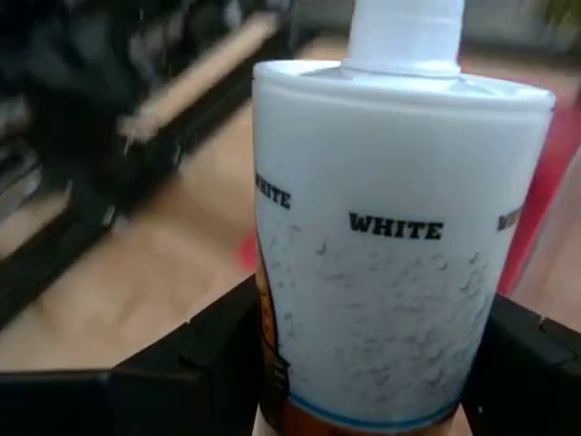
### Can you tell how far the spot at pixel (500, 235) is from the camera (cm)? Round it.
Around 6 centimeters.

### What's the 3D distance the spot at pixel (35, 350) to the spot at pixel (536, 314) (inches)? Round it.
Around 18 inches.

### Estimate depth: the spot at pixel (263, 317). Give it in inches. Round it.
Around 3 inches.

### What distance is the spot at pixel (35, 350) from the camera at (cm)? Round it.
Around 40 centimeters.

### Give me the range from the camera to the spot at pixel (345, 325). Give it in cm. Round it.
Around 6 centimeters.

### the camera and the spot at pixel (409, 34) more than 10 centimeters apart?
No.

